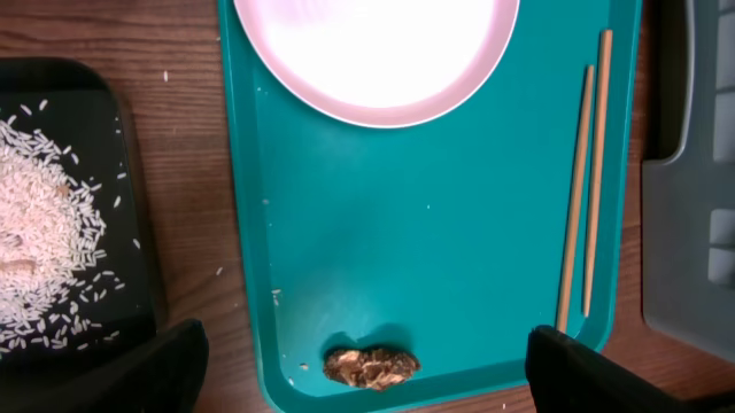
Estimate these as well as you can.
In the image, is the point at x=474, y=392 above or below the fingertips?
In the image, the point at x=474, y=392 is below the fingertips.
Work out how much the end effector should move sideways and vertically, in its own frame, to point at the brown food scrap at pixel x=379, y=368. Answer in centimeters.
In the end effector's frame, pointing the fingers straight at the brown food scrap at pixel x=379, y=368 calls for a shift of 0.9 centimeters right and 15.5 centimeters down.
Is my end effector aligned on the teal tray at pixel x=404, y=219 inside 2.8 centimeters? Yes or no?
no
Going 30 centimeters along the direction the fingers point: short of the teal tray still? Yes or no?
no
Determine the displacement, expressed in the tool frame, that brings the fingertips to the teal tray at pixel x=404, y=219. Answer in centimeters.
In the gripper frame, the offset from the fingertips to the teal tray at pixel x=404, y=219 is 2.8 centimeters right, 6.0 centimeters down and 17.8 centimeters forward.
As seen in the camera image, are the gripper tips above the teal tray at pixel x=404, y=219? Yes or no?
No.
